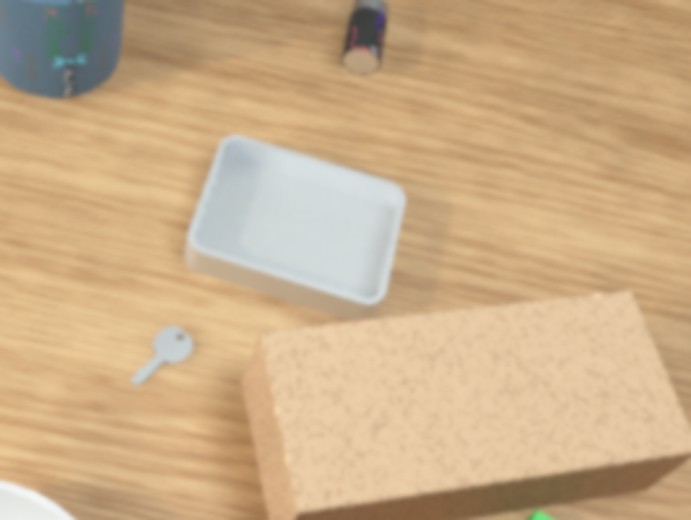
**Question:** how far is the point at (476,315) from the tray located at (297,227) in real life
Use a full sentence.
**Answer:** The distance of the tray located at (297,227) from the point at (476,315) is about 0.128 metres.

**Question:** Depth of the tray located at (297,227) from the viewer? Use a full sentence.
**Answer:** The z-distance from the camera to the tray located at (297,227) is 0.636 metres.

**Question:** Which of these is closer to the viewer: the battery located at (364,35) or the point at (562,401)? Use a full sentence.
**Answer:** Checking the battery located at (364,35) against the point at (562,401), the one with less depth is the point at (562,401).

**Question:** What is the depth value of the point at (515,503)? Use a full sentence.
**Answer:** By my estimate, the point at (515,503) is 0.566 metres from the camera.

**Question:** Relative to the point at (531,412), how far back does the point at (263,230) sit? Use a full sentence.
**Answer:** Relative to the point at (531,412), the point at (263,230) is further back by 0.085 metres.

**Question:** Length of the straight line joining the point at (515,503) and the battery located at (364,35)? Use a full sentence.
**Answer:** Going straight from the point at (515,503) to the battery located at (364,35) covers 0.304 metres.

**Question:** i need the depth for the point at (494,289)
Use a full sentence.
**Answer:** From the lens, the point at (494,289) is about 0.649 metres away.

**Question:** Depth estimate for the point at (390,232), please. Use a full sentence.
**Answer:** Seen from the camera, the point at (390,232) lies at a depth of 0.634 metres.

